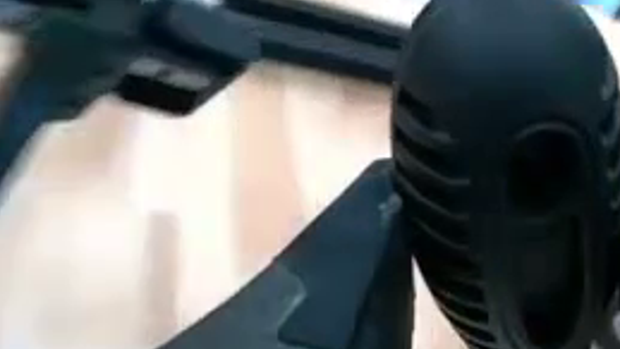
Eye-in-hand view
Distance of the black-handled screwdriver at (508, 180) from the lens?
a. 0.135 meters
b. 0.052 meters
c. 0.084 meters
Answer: c
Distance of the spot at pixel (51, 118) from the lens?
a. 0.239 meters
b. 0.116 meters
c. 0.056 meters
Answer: a
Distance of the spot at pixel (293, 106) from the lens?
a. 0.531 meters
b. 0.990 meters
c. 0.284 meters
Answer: a
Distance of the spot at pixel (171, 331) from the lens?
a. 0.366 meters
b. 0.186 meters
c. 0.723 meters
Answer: a
